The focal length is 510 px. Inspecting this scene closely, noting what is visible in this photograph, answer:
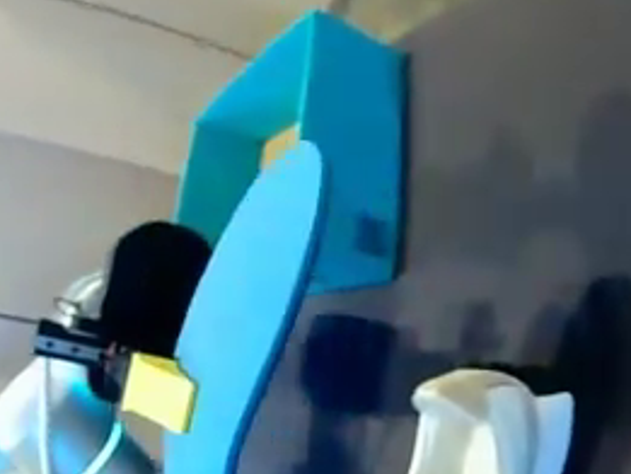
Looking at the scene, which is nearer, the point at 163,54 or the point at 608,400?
the point at 608,400

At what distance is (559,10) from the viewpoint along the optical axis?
0.436 meters

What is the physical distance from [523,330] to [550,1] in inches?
13.24

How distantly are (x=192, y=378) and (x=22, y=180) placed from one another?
69.81 inches

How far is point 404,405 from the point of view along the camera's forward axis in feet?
1.582

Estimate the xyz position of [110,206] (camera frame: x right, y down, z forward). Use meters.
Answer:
(-0.765, -0.133, 1.810)

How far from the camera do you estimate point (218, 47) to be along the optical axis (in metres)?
2.330

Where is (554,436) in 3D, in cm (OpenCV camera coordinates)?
(17.6, 13.6, 31.9)

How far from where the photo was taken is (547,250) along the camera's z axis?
396mm

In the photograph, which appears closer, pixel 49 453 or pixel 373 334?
pixel 49 453

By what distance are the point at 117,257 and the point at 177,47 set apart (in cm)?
216.4

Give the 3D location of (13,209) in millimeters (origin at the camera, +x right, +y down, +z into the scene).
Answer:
(-1087, -142, 1625)

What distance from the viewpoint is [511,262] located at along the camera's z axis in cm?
42.6

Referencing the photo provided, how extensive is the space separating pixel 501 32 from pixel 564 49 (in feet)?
0.303

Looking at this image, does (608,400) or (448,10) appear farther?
(448,10)

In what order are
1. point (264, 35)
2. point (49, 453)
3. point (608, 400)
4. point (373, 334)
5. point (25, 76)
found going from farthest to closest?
1. point (264, 35)
2. point (25, 76)
3. point (373, 334)
4. point (49, 453)
5. point (608, 400)

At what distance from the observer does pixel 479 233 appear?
0.466 meters

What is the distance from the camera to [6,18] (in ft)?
5.643

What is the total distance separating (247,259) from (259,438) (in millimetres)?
561

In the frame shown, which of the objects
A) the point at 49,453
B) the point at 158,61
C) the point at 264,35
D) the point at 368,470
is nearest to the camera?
the point at 49,453

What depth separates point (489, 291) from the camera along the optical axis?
436 mm

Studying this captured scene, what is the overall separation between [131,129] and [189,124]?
0.258 m

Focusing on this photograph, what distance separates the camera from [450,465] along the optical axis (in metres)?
0.352
